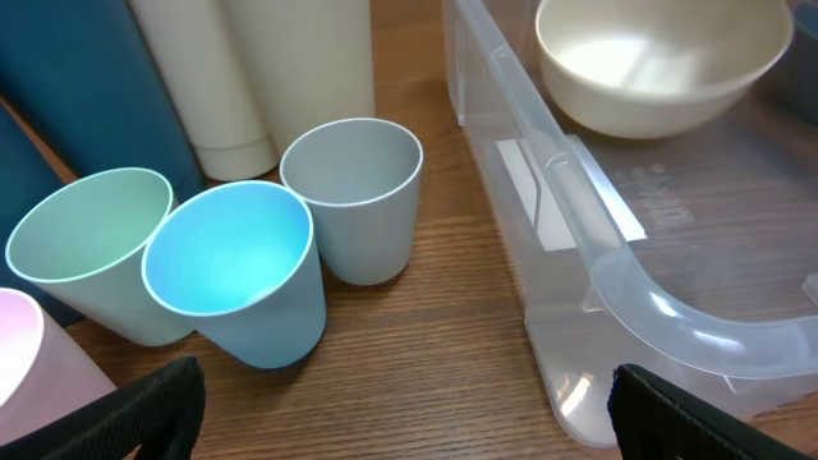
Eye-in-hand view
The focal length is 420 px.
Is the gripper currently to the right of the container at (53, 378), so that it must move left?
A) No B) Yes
B) Yes
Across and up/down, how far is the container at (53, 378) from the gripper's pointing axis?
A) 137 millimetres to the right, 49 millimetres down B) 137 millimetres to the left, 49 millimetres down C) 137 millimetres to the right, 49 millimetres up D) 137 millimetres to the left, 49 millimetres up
B) 137 millimetres to the left, 49 millimetres down
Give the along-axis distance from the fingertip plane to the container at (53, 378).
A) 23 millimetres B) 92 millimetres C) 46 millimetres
C) 46 millimetres
